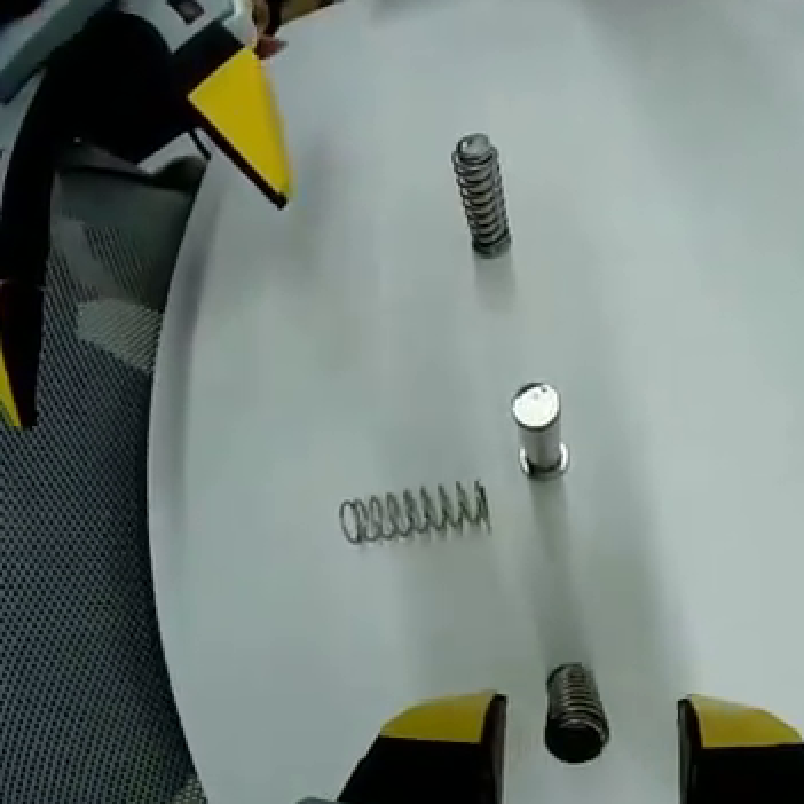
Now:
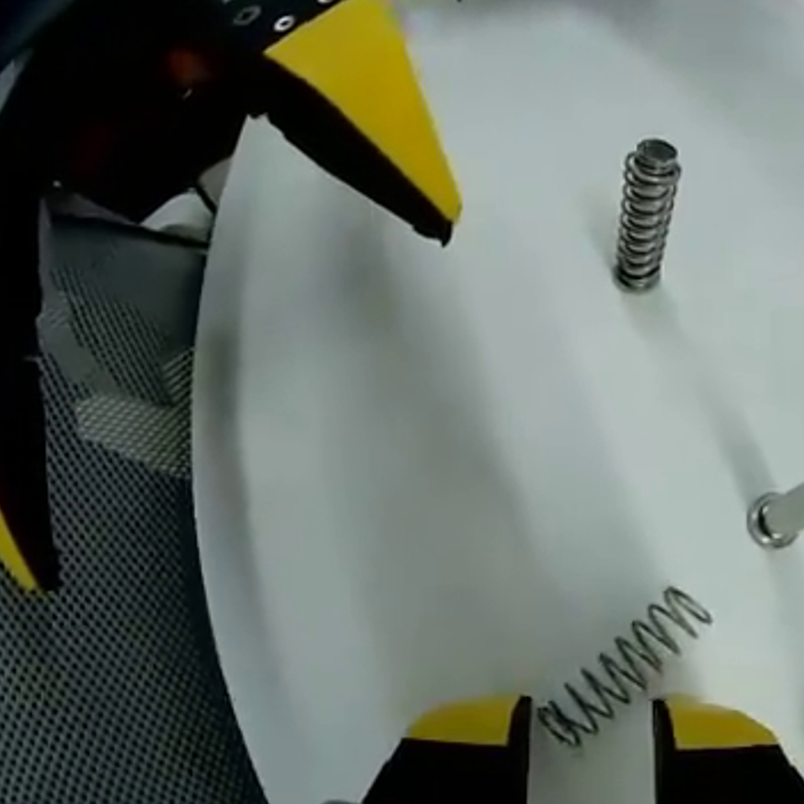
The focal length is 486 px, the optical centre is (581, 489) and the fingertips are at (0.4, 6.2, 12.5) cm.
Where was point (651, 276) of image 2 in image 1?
[497, 244]
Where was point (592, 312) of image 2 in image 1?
[450, 271]
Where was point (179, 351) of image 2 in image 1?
[162, 273]
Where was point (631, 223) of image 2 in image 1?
[468, 201]
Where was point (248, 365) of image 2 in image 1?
[209, 290]
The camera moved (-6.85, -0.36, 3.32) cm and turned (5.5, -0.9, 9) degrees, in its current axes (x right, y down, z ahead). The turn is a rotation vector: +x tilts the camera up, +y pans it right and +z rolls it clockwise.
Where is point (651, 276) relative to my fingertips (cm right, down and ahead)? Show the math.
Match in image 1: (497, 244)
Lens distortion: too large to triangulate
Estimated depth ~ 15.6 cm
Right of the camera ~ 2.4 cm
Down from the camera ~ -7.4 cm
Offset = (right, down, depth) - fingertips = (2.4, -7.4, 15.6) - (0.4, 6.2, 12.5) = (2.0, -13.6, 3.1) cm
Between the fingers? no
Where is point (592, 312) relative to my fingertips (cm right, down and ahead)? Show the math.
Match in image 1: (450, 271)
Lens distortion: too large to triangulate
Estimated depth ~ 15.9 cm
Right of the camera ~ 0.4 cm
Down from the camera ~ -6.1 cm
Offset = (right, down, depth) - fingertips = (0.4, -6.1, 15.9) - (0.4, 6.2, 12.5) = (0.0, -12.3, 3.4) cm
Between the fingers? no
